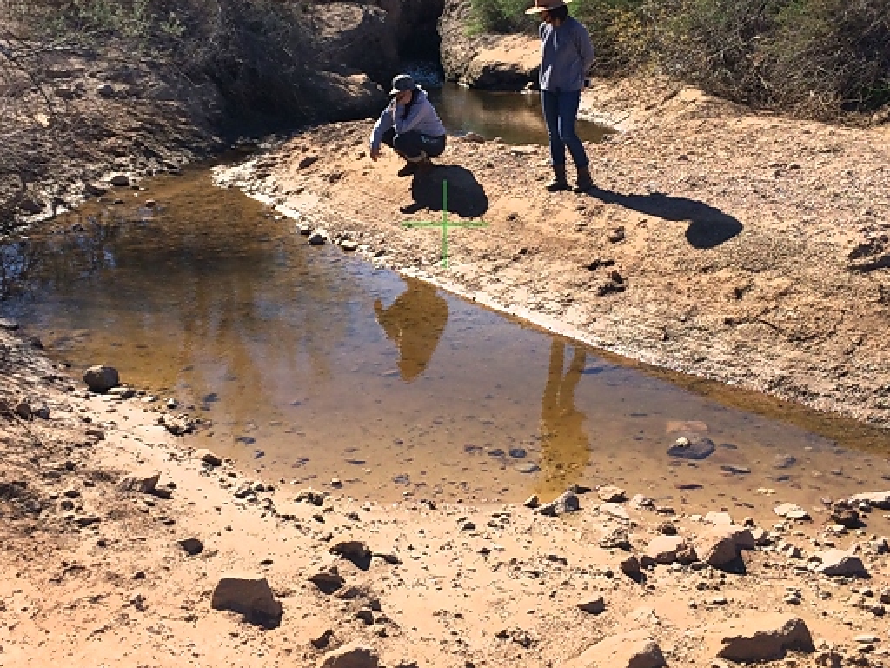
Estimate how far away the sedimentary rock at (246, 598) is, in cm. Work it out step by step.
Edges: (213, 587), (282, 613)
True size: about 26.8 cm
Apparent size = sqrt((282 - 213)^2 + (613 - 587)^2) = 74 px
Focal length: about 1160 px
Distance = focal length * true size / apparent size = 1160 * 26.8 / 74 = 420.1 cm
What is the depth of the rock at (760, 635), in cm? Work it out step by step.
Edges: (708, 646), (808, 629)
True size: about 34.0 cm
Apparent size = sqrt((808 - 708)^2 + (646 - 629)^2) = 101 px
Distance = focal length * true size / apparent size = 1160 * 34.0 / 101 = 390.5 cm
